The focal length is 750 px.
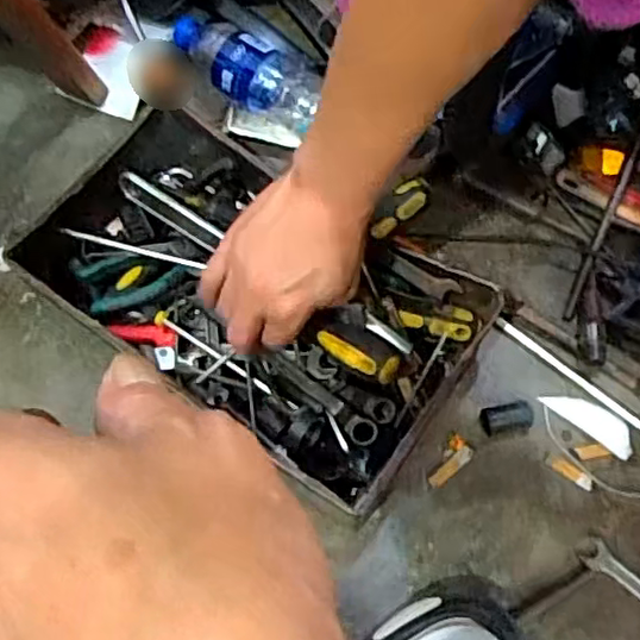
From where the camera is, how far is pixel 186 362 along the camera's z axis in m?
0.649

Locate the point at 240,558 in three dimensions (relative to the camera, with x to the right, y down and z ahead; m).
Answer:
(-0.013, 0.038, 0.119)

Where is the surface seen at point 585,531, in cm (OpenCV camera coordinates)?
(22.1, 17.5, 62.1)

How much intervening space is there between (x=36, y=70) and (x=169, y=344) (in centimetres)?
39.9

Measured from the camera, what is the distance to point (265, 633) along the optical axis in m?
0.107

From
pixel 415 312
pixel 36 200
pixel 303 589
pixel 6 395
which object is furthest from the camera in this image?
pixel 36 200

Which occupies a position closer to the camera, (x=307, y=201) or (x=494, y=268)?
(x=307, y=201)

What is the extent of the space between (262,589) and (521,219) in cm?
66.4

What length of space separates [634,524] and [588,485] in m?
0.048

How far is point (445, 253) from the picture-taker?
729 millimetres

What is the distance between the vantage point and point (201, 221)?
61.8cm

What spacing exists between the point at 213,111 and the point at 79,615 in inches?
28.93

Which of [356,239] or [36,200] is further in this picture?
[36,200]

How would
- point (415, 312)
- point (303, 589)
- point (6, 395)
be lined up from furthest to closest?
point (6, 395) → point (415, 312) → point (303, 589)

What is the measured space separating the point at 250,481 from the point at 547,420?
22.23 inches

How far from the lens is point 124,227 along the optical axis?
0.692 m

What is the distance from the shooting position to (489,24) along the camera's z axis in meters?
0.326

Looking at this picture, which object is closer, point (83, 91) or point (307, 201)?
point (307, 201)

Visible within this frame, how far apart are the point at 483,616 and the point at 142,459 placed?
0.497 metres

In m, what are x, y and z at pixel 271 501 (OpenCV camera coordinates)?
(-0.009, 0.033, 0.138)

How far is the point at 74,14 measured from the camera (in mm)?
797

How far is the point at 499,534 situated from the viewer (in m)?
0.628

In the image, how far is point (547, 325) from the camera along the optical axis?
68.9 cm
